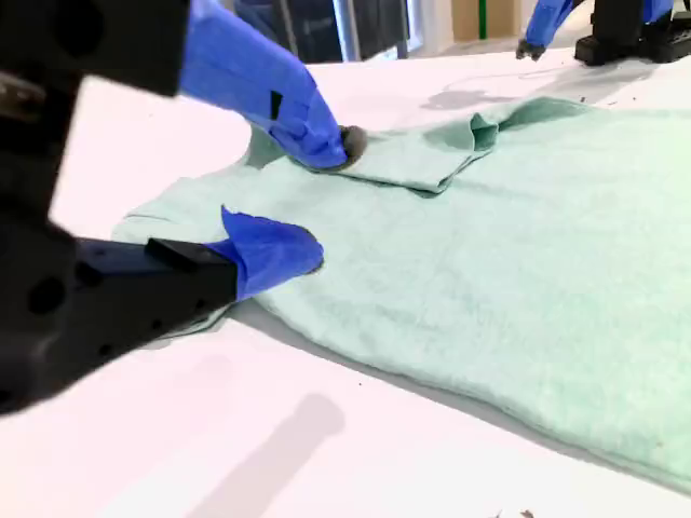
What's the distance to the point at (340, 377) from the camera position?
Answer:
Depth: 22 centimetres.
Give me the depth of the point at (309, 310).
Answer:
25 centimetres from the camera.
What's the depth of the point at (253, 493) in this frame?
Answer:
About 18 centimetres.
